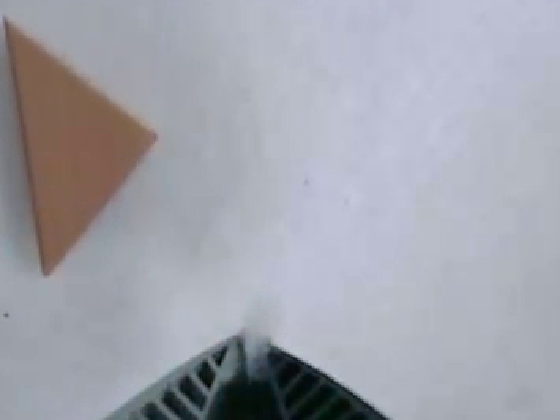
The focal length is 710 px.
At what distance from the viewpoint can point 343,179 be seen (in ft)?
0.484

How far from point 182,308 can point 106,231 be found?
0.071 feet

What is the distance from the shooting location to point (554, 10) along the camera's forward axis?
0.152 metres

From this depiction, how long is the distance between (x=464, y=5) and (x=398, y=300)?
0.063m

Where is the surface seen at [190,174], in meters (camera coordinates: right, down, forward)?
(-0.018, -0.007, 0.144)

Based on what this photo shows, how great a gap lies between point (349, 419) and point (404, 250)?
0.170 ft

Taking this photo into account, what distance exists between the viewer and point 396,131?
14.9 cm

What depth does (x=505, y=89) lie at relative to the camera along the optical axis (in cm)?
15.1

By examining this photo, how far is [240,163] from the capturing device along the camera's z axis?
5.71 inches

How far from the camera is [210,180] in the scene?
144 mm

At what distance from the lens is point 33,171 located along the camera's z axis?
0.133 m

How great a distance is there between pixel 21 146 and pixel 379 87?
0.238ft

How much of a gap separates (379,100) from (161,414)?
0.256ft

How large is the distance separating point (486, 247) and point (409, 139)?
0.029 metres

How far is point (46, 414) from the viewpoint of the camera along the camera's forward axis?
14.2 cm

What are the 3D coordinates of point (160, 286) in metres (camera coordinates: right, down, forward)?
(-0.024, 0.016, 0.144)

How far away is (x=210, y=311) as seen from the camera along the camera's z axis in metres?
0.145

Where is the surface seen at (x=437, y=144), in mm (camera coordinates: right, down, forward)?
(33, -14, 150)
